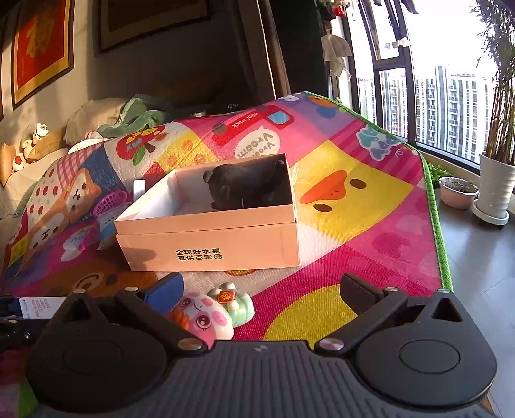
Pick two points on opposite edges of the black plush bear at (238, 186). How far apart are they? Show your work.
Physical size ≈ 11.4 cm
Edge pixels: (209, 192), (289, 178)
Size in the image = √((289 - 209)² + (192 - 178)²) = 81 px
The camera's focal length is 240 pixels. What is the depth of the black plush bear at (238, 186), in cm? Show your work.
Distance = focal length · physical size / size in the image = 240 · 11.4 / 81 = 33.8 cm
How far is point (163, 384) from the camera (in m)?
0.037
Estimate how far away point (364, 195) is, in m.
0.354
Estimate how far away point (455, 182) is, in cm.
132.8
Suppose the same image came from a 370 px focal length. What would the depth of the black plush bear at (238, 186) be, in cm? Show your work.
Distance = focal length · physical size / size in the image = 370 · 11.4 / 81 = 52.1 cm
